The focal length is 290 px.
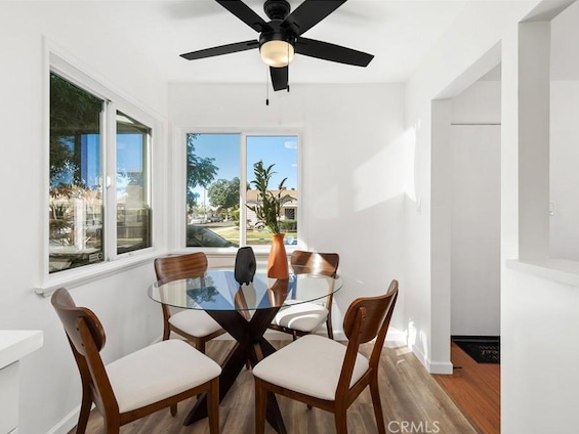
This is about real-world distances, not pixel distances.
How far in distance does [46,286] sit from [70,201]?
587mm

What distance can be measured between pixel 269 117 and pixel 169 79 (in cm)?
106

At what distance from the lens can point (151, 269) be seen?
2825 mm

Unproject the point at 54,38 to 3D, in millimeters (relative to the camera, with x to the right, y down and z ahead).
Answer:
(-1338, -1022, 1730)

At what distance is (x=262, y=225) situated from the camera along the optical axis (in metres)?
3.19

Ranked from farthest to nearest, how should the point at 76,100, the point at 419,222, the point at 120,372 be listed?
1. the point at 419,222
2. the point at 76,100
3. the point at 120,372

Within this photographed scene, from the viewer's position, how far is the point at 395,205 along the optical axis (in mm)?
3017

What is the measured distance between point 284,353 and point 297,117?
2314mm

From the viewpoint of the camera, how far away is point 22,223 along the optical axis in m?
1.53

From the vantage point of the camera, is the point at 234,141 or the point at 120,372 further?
the point at 234,141

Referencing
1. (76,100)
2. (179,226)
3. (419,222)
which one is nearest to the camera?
(76,100)

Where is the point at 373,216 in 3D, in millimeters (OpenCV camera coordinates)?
(873, -6, 3015)

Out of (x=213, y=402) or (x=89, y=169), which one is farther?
(x=89, y=169)

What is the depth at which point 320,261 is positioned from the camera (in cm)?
263

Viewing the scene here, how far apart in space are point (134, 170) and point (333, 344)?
7.47ft

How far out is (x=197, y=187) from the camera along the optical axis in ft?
10.7

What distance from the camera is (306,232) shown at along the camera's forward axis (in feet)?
10.0

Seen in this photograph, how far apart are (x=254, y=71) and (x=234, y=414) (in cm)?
280

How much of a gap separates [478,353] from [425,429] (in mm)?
1298

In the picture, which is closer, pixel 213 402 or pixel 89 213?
pixel 213 402

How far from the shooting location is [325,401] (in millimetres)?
1358

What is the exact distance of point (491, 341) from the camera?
9.38ft

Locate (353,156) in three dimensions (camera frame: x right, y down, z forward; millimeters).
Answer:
(663, -634, 3035)
